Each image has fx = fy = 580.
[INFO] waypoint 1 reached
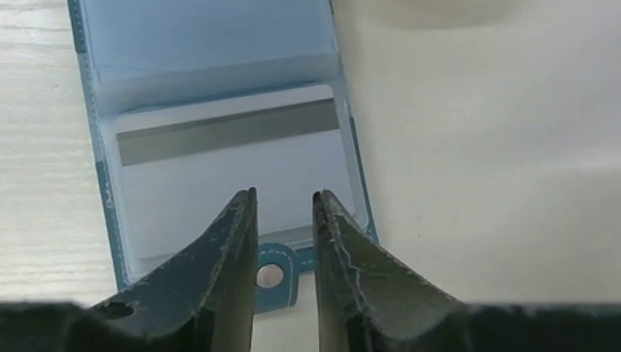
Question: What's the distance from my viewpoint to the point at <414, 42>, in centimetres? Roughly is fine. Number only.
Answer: 25

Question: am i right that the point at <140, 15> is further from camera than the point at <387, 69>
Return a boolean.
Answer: false

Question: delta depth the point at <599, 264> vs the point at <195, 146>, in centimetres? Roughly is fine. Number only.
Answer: 5

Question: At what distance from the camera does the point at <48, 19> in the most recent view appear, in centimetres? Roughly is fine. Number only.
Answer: 21

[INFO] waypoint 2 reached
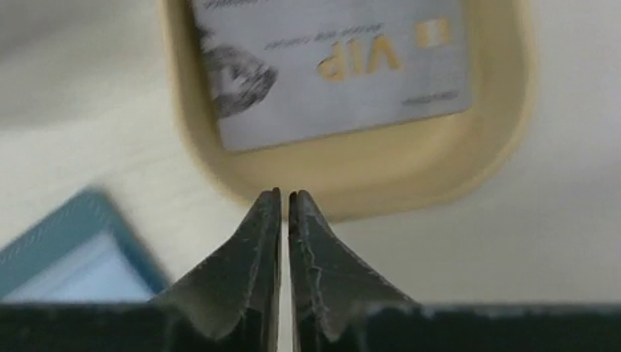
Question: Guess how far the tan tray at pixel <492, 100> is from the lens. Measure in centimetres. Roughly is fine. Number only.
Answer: 19

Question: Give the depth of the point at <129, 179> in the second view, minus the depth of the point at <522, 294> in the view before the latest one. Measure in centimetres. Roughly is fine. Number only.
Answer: -6

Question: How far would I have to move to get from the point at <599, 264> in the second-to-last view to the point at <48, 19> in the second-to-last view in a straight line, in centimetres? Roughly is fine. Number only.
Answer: 26

